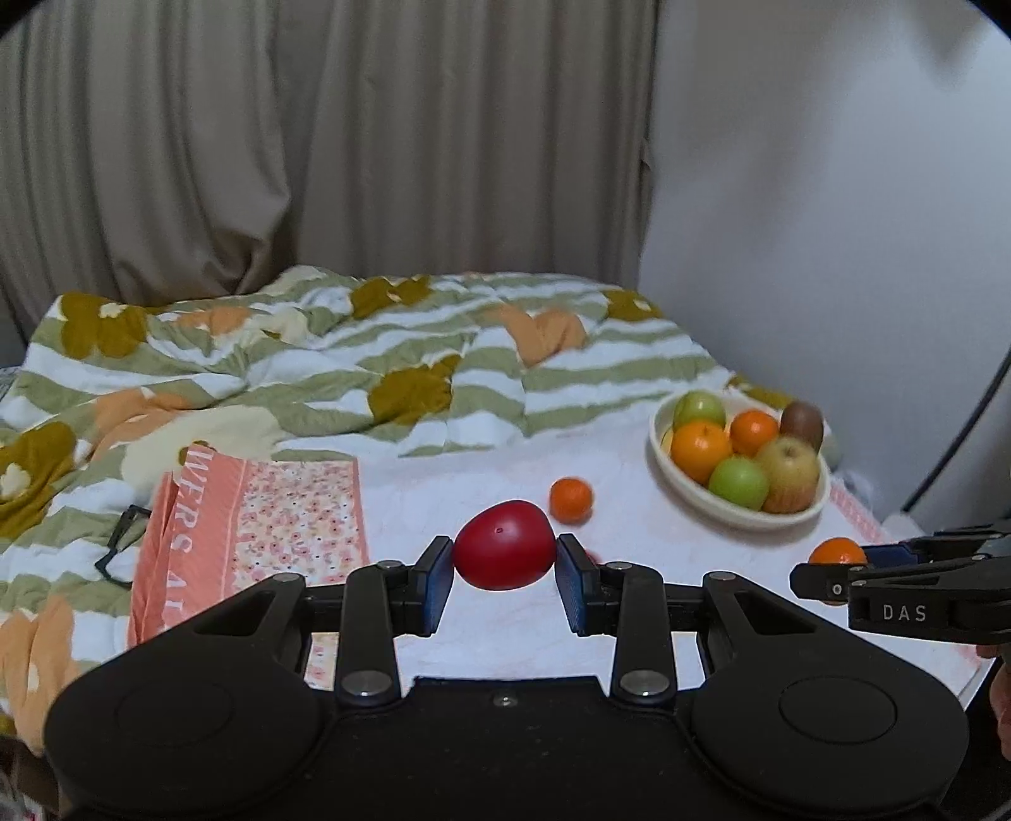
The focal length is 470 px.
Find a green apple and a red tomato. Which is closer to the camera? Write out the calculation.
Green apple: at (738, 480), depth ≈ 36.0 cm
Red tomato: at (503, 548), depth ≈ 14.3 cm
Comparison: 14.3 < 36.0
Closer to the camera: red tomato
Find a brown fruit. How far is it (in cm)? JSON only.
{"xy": [802, 420], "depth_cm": 41.0}
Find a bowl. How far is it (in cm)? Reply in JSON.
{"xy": [725, 511], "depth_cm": 35.7}
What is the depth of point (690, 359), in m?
0.991
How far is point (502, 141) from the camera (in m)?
1.215
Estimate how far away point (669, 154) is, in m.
1.177
